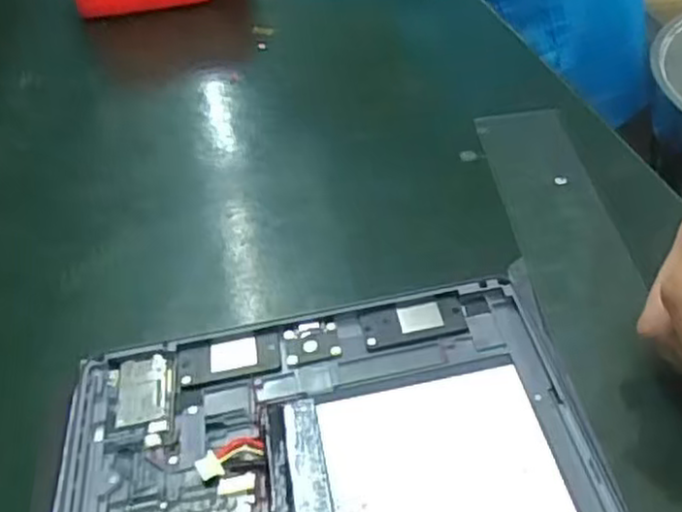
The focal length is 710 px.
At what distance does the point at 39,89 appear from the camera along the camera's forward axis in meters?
0.508

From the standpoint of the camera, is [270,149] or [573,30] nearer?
[270,149]

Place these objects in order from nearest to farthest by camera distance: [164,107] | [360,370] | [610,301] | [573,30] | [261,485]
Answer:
[261,485] → [360,370] → [610,301] → [164,107] → [573,30]

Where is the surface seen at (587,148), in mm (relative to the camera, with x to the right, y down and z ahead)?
(140, -60, 386)

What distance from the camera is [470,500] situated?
22.4 cm

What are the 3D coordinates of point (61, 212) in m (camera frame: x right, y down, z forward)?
(-0.148, -0.024, 0.396)

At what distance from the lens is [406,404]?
0.830 feet

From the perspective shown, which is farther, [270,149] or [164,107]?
[164,107]

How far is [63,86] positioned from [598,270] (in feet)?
1.264

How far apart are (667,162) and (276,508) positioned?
906mm

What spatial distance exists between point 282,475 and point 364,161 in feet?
0.682

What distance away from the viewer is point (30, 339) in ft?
1.124

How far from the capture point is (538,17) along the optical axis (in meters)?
0.858

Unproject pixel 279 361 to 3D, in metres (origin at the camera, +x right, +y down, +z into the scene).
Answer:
(-0.022, 0.039, 0.272)

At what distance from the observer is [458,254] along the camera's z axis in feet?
1.151

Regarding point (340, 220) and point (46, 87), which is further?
point (46, 87)

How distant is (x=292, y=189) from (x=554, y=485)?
21.6 cm

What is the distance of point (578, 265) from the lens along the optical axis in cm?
32.4

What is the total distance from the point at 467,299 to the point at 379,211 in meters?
0.102

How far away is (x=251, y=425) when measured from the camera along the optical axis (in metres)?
0.255

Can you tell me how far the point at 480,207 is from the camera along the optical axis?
1.204ft

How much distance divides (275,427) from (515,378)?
0.283 feet

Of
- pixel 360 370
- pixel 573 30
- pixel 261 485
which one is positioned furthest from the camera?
pixel 573 30
